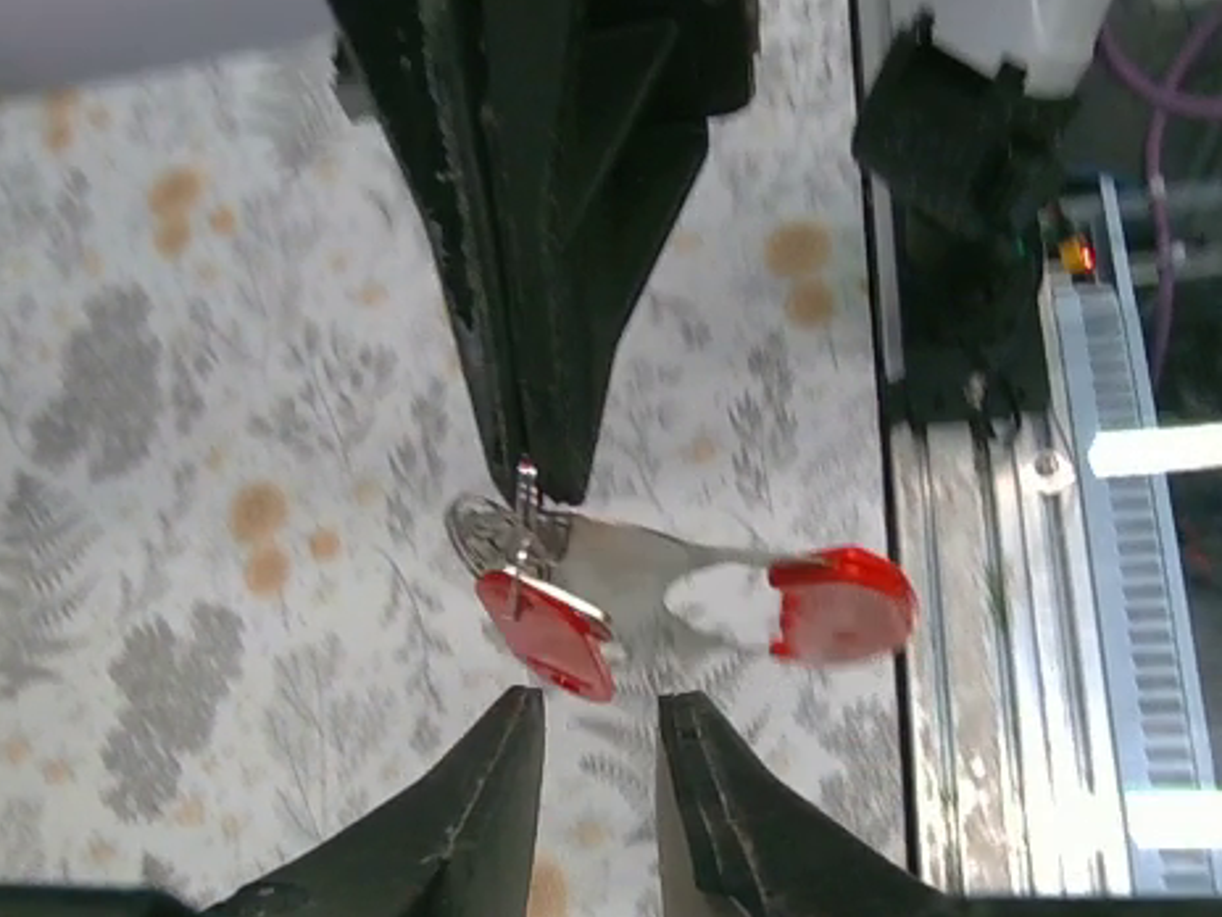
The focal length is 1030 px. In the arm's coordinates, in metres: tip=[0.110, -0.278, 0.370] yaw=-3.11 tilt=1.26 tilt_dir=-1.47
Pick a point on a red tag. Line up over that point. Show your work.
Red tag: pixel (849, 602)
Where the gripper would land: (765, 903)
Error right in the picture ~ 0.040 m
Error up in the picture ~ 0.031 m
Picture right, in the arm's axes = (cos(yaw), sin(yaw)) = (cos(-3.11), sin(-3.11)) = (-1.000, -0.032)
Picture up, in the arm's axes = (-sin(yaw), cos(yaw)) = (0.032, -1.000)
Move = error right * picture right + error up * picture up = 0.040 * (-1.000, -0.032) + 0.031 * (0.032, -1.000) = (-0.039, -0.032) m
Goal = tip + move = (0.110, -0.278) + (-0.039, -0.032) = (0.071, -0.310) m
Distance to move = sqrt((-0.039)**2 + (-0.032)**2) = 0.050 m
Lined up already (within 0.02 m)? 0.050 >= 0.02, so no
